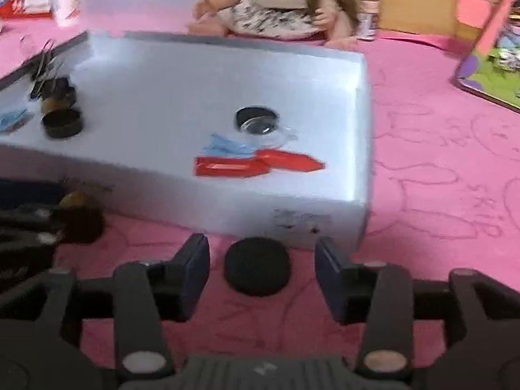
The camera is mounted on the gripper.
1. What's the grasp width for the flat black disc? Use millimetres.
33 mm
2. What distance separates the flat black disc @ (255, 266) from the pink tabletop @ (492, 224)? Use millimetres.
152 mm
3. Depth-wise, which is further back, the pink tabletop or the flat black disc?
the pink tabletop
